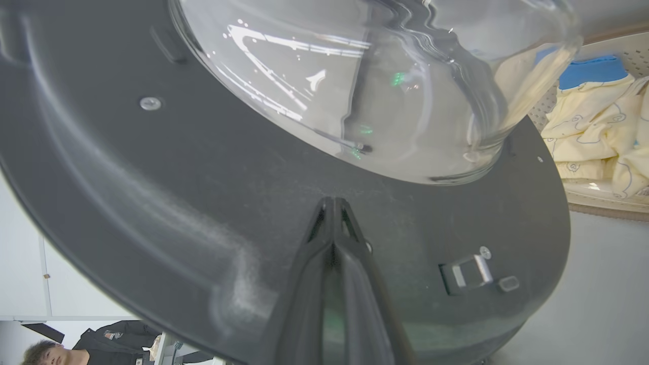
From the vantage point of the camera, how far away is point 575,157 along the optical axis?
333 millimetres

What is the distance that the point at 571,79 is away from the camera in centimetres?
36.3

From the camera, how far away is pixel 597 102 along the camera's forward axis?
323 millimetres

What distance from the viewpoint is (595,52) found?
30.7 centimetres

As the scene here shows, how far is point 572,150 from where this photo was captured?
1.103 feet

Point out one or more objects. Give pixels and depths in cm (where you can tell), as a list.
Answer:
- latch [472, 271]
- person [78, 348]
- glass bowl [355, 76]
- clothes [593, 116]: 31.6 cm

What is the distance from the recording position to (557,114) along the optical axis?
1.267 feet
